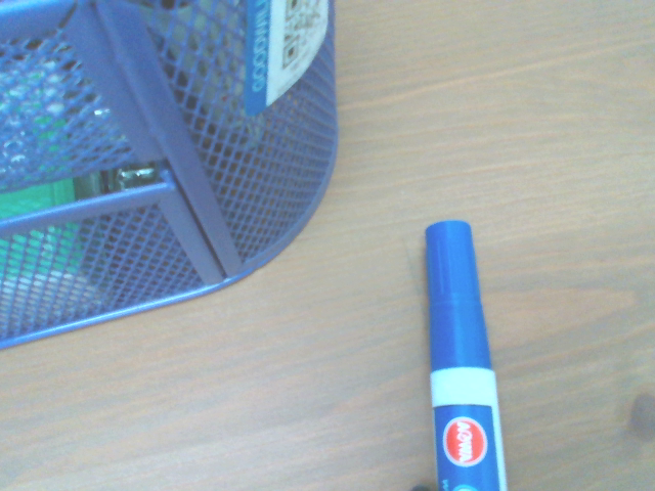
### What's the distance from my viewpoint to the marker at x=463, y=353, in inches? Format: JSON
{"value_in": 5.8}

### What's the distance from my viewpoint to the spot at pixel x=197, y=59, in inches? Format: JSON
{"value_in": 3.8}

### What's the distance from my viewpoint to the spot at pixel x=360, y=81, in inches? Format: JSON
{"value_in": 8.0}

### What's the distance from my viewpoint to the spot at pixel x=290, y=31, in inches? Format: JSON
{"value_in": 4.3}

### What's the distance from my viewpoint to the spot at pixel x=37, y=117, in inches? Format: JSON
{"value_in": 3.7}

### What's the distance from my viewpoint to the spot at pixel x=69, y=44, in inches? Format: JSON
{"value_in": 3.3}

